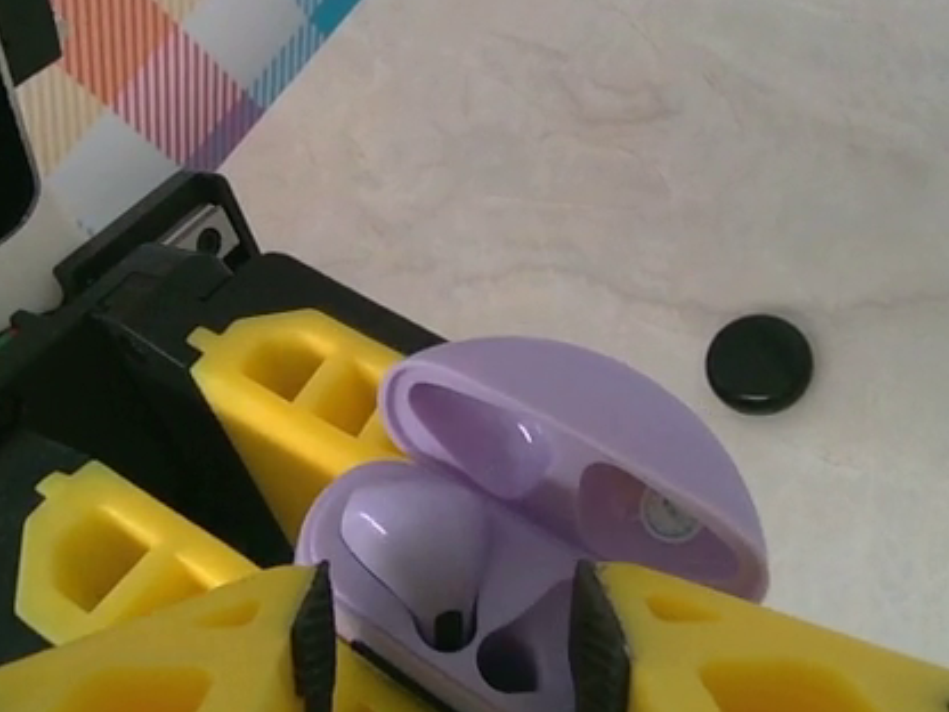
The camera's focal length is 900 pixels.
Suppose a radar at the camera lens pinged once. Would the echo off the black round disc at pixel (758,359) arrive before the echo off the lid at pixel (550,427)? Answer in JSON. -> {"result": "no"}
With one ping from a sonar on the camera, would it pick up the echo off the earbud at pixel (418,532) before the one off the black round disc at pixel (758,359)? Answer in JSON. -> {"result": "yes"}
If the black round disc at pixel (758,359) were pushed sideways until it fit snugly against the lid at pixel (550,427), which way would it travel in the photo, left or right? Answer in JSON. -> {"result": "left"}
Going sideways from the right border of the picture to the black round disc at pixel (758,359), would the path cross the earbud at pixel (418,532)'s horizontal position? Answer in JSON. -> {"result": "no"}
